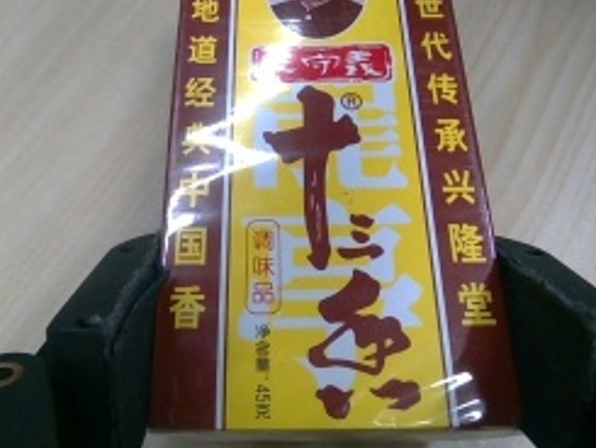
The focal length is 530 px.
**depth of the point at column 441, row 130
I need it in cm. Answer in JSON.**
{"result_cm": 9.0}

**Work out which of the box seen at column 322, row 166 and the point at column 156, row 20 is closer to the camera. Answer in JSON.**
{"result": "box seen at column 322, row 166"}

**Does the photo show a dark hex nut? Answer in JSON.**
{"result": false}

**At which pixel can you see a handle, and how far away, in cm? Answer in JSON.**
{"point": null, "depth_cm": null}

